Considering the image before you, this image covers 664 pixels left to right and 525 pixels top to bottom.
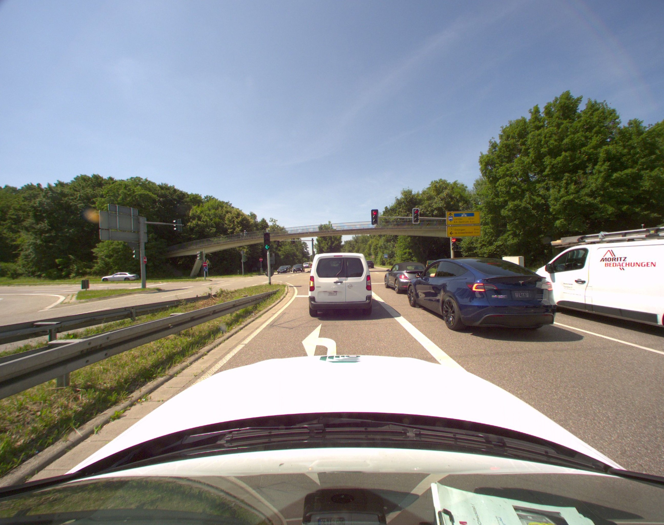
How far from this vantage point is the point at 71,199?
45.9 m

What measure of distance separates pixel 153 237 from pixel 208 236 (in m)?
9.91

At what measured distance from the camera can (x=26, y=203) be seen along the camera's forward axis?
157 ft

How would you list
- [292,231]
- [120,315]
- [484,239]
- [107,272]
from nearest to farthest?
[120,315] < [484,239] < [292,231] < [107,272]

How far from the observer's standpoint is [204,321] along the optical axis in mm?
5218

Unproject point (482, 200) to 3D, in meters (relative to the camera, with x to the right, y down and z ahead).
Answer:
(15.38, -6.31, 26.22)

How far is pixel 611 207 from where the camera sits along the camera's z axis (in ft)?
52.1

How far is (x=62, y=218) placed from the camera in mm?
45603

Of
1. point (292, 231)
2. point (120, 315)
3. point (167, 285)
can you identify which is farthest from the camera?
point (292, 231)

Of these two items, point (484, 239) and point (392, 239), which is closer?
point (484, 239)

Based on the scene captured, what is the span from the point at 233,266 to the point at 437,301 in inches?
2078

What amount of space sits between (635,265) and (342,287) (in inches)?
245

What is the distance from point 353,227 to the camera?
3657 cm

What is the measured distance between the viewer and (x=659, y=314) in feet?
15.5

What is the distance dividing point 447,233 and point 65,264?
68431 mm

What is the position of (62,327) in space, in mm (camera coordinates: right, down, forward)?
(-5251, 1262, 4751)

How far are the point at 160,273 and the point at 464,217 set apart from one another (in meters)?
49.1

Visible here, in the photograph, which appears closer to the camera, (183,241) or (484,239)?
(484,239)

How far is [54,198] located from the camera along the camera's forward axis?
146 feet

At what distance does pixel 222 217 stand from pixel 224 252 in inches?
490

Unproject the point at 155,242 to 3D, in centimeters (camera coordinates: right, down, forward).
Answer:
(-3415, -348, 4688)

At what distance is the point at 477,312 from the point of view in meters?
4.80

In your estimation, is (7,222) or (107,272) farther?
(7,222)
